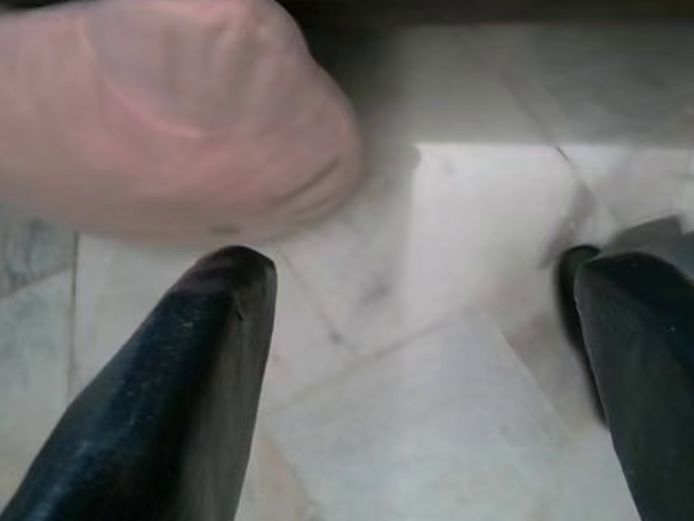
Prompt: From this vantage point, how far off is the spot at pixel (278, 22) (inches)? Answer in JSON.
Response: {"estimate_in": 14.3}

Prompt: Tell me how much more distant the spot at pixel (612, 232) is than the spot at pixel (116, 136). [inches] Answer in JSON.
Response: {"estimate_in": 6.1}

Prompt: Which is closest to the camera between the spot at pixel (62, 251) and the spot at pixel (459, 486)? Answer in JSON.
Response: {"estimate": "spot at pixel (459, 486)"}

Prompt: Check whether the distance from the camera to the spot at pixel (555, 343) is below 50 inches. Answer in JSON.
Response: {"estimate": true}

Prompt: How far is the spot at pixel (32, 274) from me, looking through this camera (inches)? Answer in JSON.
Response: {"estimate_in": 30.6}

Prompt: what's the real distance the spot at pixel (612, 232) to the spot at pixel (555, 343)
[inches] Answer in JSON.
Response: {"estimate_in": 5.0}

